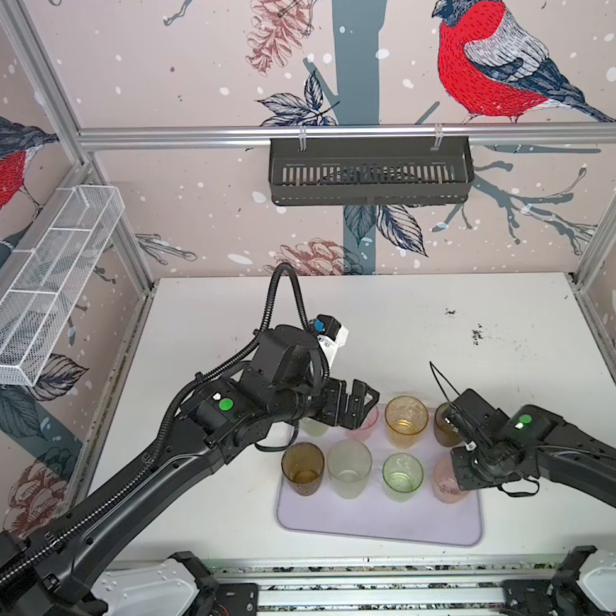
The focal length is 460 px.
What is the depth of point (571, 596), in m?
0.649
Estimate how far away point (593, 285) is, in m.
1.245
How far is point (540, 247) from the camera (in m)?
1.199
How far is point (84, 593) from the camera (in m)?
0.408
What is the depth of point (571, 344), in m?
1.097
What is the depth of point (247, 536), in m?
0.836
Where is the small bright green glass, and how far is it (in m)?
(403, 473), 0.874 m
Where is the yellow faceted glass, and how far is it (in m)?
(404, 419), 0.941 m
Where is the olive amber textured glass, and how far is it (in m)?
(303, 465), 0.854 m
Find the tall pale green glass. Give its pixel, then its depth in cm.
(348, 460), 81.6 cm
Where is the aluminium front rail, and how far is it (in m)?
(348, 586), 0.778 m
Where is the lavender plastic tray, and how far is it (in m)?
(375, 482), 0.878 m
